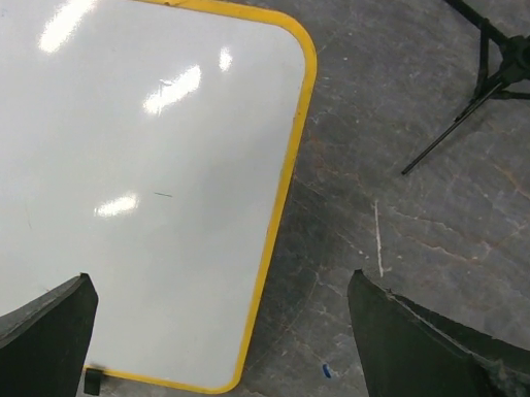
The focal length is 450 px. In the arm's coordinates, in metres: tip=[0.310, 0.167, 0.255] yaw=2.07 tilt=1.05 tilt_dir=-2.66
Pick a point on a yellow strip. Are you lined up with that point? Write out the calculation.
Yellow strip: at (266, 13)
Where the gripper would land if lowered vertically: (219, 295)
Error right in the image ~ 0.022 m
Error up in the image ~ 0.128 m
Image right, in the arm's axes = (cos(yaw), sin(yaw)) = (cos(2.07), sin(2.07)) = (-0.479, 0.878)
Image up, in the arm's axes = (-sin(yaw), cos(yaw)) = (-0.878, -0.479)
Move = error right * image right + error up * image up = 0.022 * (-0.479, 0.878) + 0.128 * (-0.878, -0.479) = (-0.123, -0.042) m
Target = tip + move = (0.310, 0.167) + (-0.123, -0.042) = (0.187, 0.125) m
Distance to move = sqrt((-0.123)**2 + (-0.042)**2) = 0.130 m
Lined up (within 0.02 m)? 0.130 >= 0.02, so no
